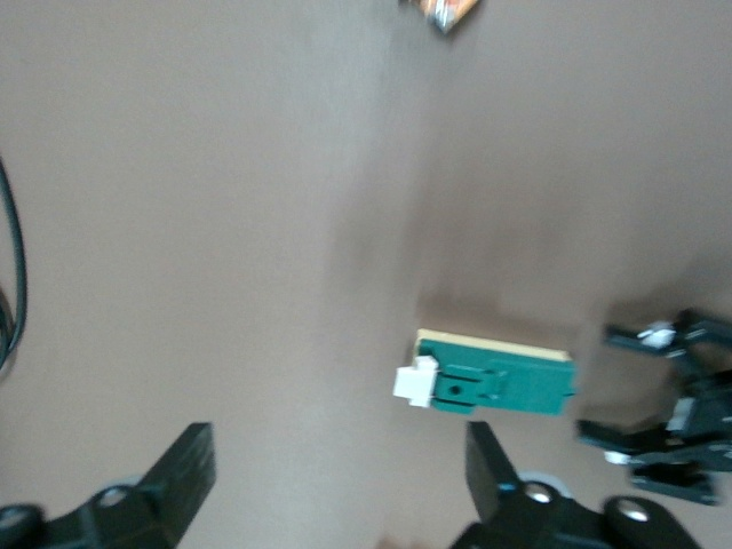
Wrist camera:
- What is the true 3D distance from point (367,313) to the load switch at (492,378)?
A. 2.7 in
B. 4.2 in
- B
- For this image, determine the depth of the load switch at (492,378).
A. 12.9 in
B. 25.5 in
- A
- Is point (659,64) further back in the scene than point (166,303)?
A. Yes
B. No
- B
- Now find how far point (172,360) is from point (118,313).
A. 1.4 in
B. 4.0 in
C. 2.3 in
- C
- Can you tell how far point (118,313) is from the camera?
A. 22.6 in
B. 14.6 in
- B
